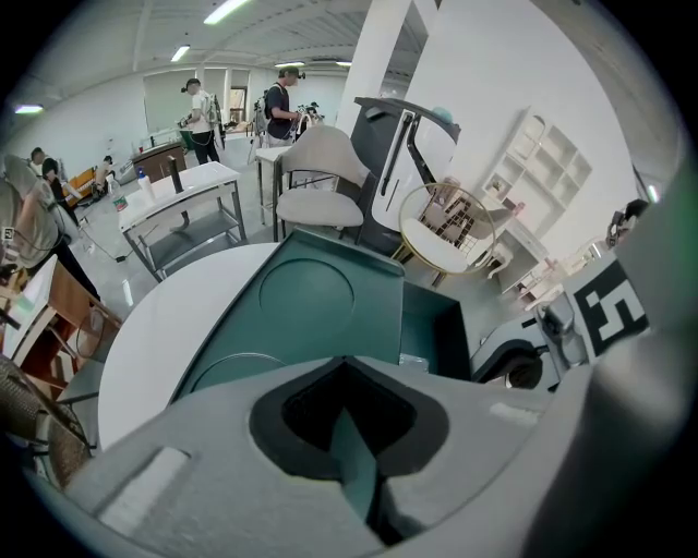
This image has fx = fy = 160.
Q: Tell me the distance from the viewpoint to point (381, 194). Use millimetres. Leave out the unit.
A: 1049
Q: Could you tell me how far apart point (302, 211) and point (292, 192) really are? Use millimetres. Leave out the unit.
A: 197
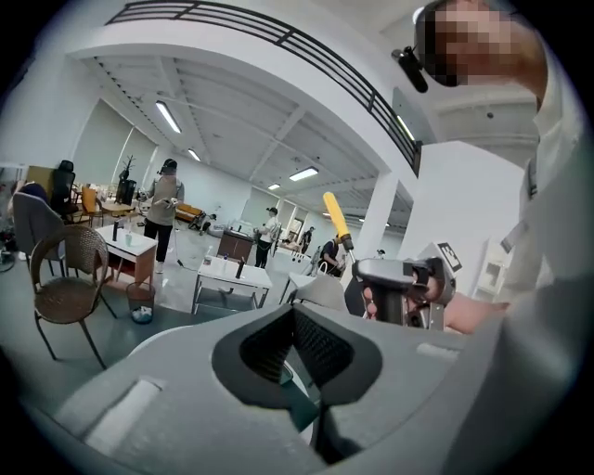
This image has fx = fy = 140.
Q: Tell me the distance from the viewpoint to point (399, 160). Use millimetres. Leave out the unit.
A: 1693
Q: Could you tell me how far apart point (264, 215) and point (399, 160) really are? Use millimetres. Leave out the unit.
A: 4560
